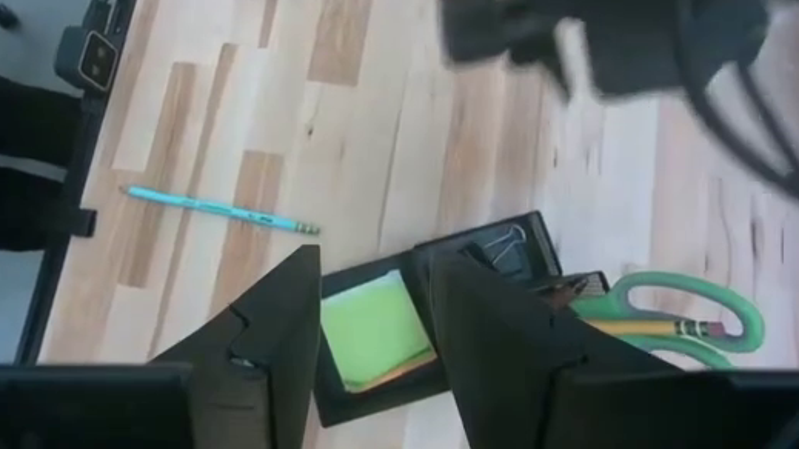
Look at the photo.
Moving the green-handled scissors at pixel (x=607, y=306) horizontally to reach the teal pen at pixel (x=145, y=192): right or left?
1) right
2) left
2
Which direction, right or left, gets the teal pen at pixel (x=145, y=192) over to the pencil at pixel (x=668, y=328)?
1) left
2) right
2
Thinking about the green-handled scissors at pixel (x=607, y=306), would the teal pen at pixel (x=145, y=192) need to go farther away from the camera or closer to the camera to end up in the same spot?
1) closer
2) farther
1
Along the gripper's pointing axis, does a displacement of 60 mm bring the fingertips beyond the plane level with the pencil at pixel (x=668, y=328)?
1) Yes
2) No
2
Within the camera frame, is the teal pen at pixel (x=145, y=192) situated up or down from the pencil at pixel (x=668, y=328)?
1) down
2) up
2
Toward the green-handled scissors at pixel (x=607, y=306), does the teal pen at pixel (x=145, y=192) need to move up or down in the image?
1) down
2) up
1
